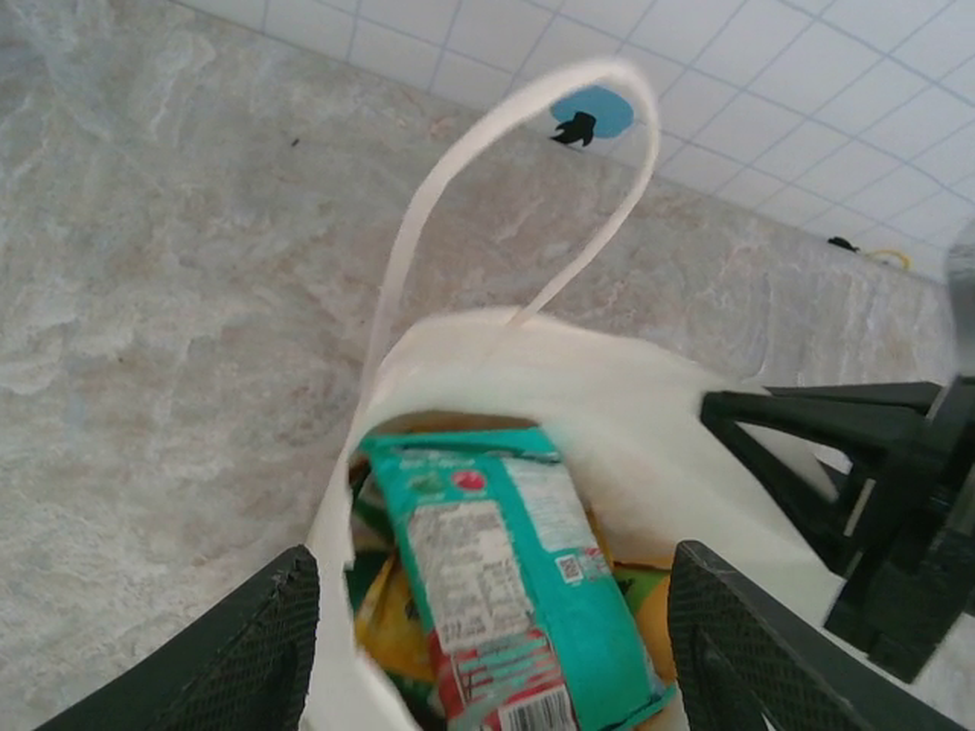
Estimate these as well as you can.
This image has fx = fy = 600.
Need the left-right offset of the teal-white packet wrt the fingertips. Answer in a sentence. Taken left-right from the claw, the teal-white packet is located 0.6 centimetres right.
From the jaws, how far left or right is the paper bag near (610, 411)? Answer in a sentence. The lateral move that lines the hand up with the paper bag is 5.7 centimetres right.
Depth of the paper bag from the viewer? Answer in a sentence. From the viewpoint of this photo, the paper bag is 28.4 centimetres away.
